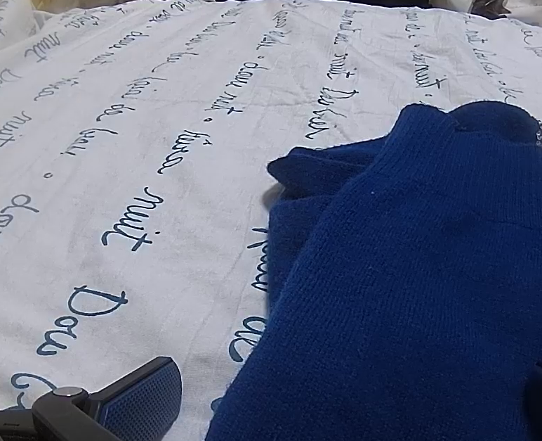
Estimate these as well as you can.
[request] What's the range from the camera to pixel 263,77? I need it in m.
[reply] 0.364
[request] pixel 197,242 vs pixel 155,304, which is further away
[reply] pixel 197,242
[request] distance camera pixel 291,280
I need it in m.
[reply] 0.156
